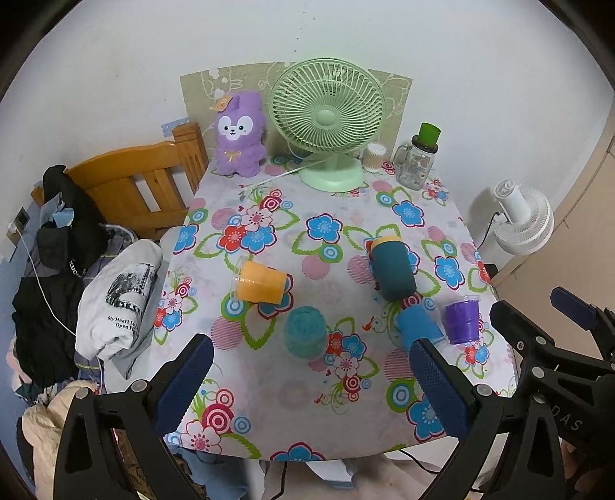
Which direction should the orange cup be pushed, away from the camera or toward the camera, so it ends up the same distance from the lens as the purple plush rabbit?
Away from the camera
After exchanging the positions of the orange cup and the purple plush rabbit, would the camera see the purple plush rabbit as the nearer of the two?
Yes
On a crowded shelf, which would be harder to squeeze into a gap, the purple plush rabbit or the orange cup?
The purple plush rabbit
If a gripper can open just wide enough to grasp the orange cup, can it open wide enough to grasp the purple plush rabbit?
No
